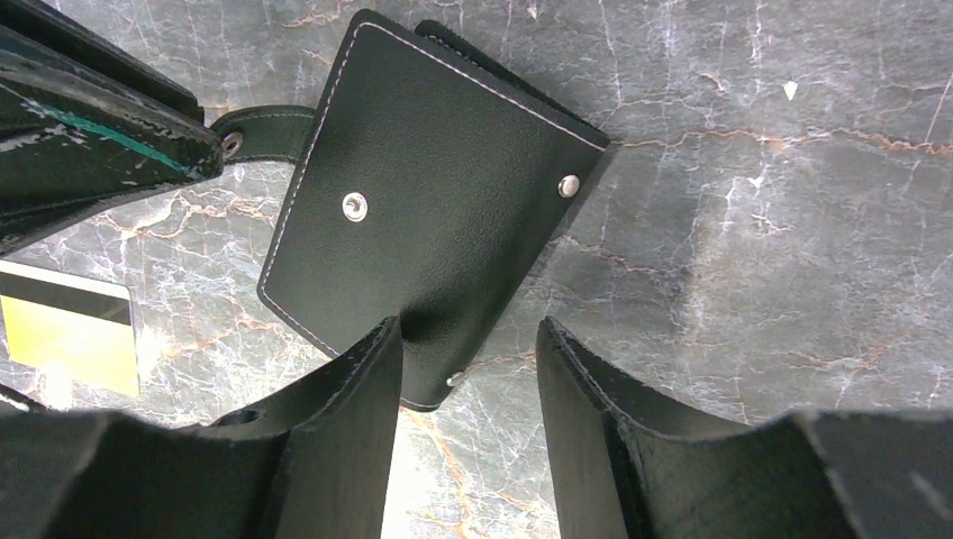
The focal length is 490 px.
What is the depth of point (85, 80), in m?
0.095
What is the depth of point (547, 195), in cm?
13.1
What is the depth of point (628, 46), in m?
0.134
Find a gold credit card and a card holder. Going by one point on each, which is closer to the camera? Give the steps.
Gold credit card: at (67, 311), depth: about 22.7 cm
Card holder: at (447, 160), depth: about 13.6 cm
Compare the depths: 13.6 < 22.7
Closer: card holder
